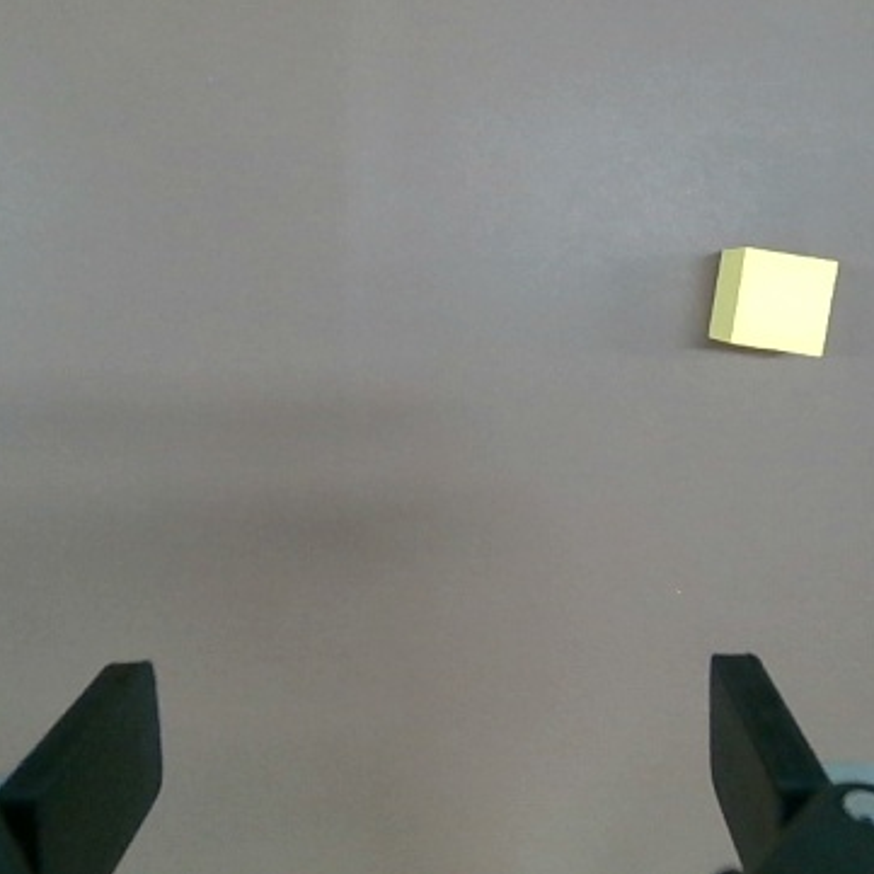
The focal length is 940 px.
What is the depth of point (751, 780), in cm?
12.9
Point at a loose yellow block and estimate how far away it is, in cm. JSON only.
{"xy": [775, 303], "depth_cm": 59.1}
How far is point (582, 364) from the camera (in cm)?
65.3
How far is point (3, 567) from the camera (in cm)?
65.8
